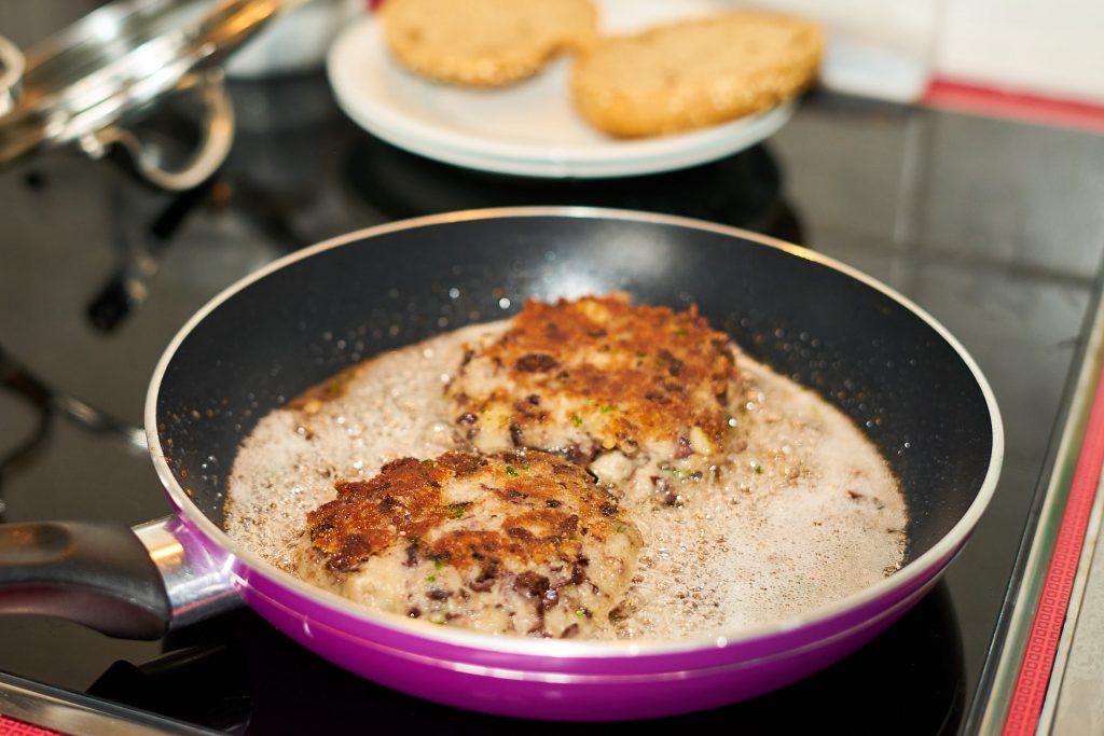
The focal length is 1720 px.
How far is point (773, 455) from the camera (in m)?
0.608
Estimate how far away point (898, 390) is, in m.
0.625
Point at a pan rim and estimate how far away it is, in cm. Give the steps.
Location: (542, 643)
Edges: (145, 425), (993, 485)
Size in the image = √((993 - 145)² + (485 - 425)²) = 850 px
True size ≈ 23.8 cm
Distance = focal length · true size / size in the image = 1720 · 23.8 / 850 = 48.2 cm
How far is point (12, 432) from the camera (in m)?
0.661
